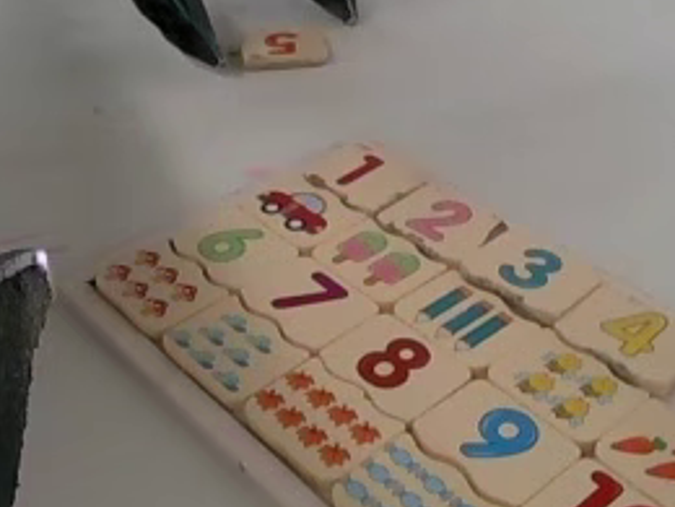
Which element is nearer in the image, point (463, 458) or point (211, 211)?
point (463, 458)

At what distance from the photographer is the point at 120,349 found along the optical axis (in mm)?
289

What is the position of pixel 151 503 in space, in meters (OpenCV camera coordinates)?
(-0.046, 0.061, 0.248)

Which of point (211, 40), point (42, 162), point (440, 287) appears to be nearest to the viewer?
point (440, 287)

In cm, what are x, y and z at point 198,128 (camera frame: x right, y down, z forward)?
(-5.4, -4.8, 38.8)

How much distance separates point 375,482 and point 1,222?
0.561 ft

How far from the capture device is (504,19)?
45.3 cm

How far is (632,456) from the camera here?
251mm

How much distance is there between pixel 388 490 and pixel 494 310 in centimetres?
7.3

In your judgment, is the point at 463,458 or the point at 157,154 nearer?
the point at 463,458

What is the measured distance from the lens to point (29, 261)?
0.315 ft

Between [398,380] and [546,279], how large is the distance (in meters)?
0.061

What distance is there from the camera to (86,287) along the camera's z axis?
31.1 centimetres

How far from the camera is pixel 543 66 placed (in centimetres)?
41.8

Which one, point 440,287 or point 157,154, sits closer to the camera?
point 440,287

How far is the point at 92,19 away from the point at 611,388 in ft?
1.005

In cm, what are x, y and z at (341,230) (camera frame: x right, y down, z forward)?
(0.1, -0.7, 32.8)

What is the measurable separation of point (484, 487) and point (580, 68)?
224 mm

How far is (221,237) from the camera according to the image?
0.326 meters

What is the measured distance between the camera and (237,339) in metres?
0.288

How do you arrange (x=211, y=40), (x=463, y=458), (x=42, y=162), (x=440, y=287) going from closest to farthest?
(x=463, y=458), (x=440, y=287), (x=42, y=162), (x=211, y=40)

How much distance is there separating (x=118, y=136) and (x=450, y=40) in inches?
5.94

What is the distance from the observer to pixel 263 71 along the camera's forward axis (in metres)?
0.421
